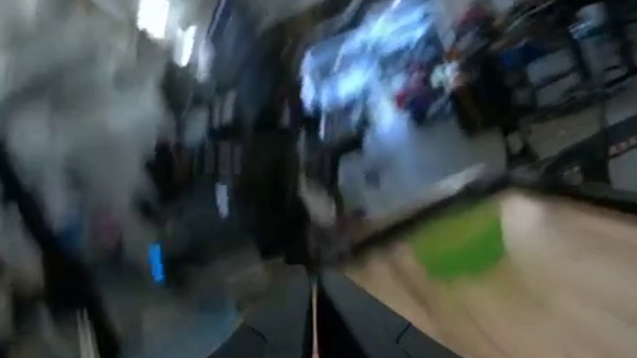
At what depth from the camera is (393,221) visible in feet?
2.632

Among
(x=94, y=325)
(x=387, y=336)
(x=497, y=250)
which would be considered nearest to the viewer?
(x=387, y=336)

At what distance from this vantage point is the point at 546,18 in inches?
154.67

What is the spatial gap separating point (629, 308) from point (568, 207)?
0.808 feet

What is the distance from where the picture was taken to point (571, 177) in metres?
0.682

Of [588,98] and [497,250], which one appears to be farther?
[588,98]

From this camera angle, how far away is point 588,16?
3919mm

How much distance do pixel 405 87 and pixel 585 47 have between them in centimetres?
141.1

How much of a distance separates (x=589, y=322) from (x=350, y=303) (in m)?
0.398

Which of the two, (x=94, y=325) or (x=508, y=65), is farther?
(x=508, y=65)

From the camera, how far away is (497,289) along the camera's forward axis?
0.507 metres

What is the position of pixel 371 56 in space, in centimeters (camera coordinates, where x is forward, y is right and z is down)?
(400.5, 43.7, -102.8)

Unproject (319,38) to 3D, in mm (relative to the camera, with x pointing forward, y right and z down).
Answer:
(3935, -1, -1175)

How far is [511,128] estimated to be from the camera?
3.934m

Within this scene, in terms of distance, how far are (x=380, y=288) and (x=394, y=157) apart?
11.300ft

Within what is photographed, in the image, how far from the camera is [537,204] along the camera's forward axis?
0.674 meters

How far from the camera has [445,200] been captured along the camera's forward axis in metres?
0.795

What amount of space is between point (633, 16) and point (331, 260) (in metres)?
4.181

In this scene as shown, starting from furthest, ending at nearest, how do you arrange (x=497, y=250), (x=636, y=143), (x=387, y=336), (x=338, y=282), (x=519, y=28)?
1. (x=519, y=28)
2. (x=636, y=143)
3. (x=497, y=250)
4. (x=338, y=282)
5. (x=387, y=336)

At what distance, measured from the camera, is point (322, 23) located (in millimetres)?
3930

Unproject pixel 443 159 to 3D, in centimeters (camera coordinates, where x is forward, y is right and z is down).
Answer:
(401.2, 103.9, -15.9)

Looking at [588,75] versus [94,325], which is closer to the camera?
[94,325]

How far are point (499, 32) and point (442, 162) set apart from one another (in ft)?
3.729
